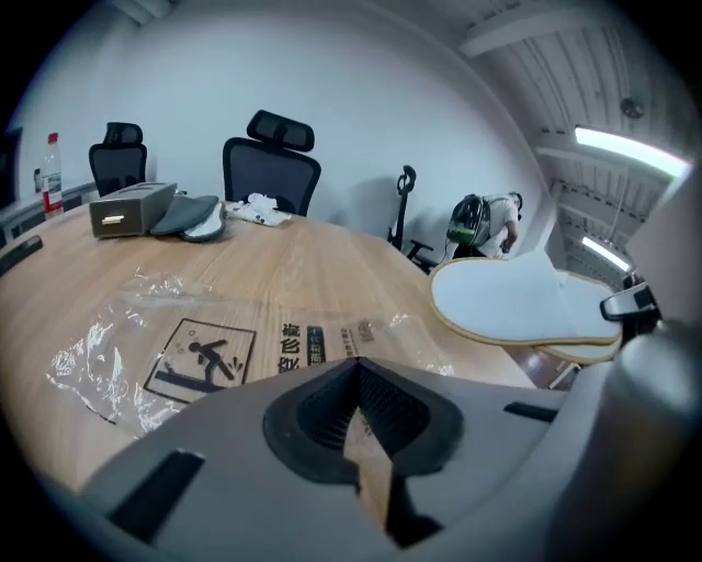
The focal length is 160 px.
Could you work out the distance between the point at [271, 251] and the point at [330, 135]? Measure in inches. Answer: Around 50.6 inches.
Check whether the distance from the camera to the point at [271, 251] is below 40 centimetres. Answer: yes
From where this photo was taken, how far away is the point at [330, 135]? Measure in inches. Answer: That's 40.6 inches.
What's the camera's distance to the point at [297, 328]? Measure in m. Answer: The depth is 0.161 metres.
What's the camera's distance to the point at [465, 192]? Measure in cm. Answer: Roughly 156.6 centimetres.
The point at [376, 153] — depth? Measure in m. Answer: I'd estimate 1.182 metres.
